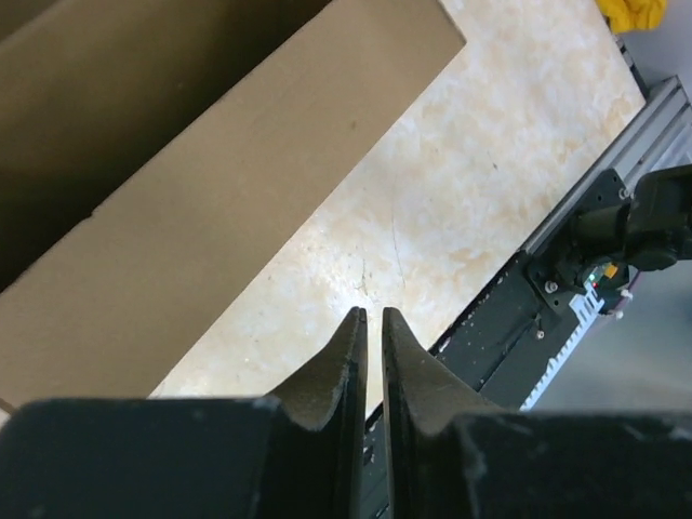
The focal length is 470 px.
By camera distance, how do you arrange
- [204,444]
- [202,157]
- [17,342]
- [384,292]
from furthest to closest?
[384,292]
[202,157]
[17,342]
[204,444]

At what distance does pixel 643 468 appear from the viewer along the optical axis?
3.0 centimetres

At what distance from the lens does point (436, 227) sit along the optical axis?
0.451 metres

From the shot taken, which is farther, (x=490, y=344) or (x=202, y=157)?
(x=490, y=344)

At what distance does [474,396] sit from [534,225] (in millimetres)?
467

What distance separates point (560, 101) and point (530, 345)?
0.289 m

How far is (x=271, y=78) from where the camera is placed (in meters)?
0.195

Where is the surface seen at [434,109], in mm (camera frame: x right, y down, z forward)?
(88, -148, 458)

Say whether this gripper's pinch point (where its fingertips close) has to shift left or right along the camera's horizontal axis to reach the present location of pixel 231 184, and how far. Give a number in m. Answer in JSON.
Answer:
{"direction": "left", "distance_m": 0.054}

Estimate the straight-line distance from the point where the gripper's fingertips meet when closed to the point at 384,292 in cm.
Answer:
27.7

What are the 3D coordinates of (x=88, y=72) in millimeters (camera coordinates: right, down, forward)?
(-115, -84, 215)

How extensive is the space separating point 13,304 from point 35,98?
9.4 centimetres

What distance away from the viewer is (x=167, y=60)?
0.252 metres

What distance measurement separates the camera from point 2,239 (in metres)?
0.245

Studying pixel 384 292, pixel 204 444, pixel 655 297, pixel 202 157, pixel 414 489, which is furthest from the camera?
pixel 655 297

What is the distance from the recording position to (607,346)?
0.539m

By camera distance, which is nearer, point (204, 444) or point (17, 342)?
point (204, 444)

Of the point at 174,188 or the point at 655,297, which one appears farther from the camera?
the point at 655,297

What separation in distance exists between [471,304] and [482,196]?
0.113 m

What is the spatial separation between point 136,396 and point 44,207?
0.458 ft

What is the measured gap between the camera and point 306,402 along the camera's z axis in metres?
0.077

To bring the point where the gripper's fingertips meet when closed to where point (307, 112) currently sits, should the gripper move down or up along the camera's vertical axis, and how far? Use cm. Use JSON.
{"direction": "up", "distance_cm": 8.3}

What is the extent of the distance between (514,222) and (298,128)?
1.168ft

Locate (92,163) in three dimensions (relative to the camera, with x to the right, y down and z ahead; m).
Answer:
(-0.138, -0.052, 0.262)

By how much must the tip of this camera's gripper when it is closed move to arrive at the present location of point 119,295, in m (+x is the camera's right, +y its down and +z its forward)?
(-0.090, -0.006, 0.023)

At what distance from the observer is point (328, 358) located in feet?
0.338

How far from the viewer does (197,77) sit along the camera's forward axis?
286mm
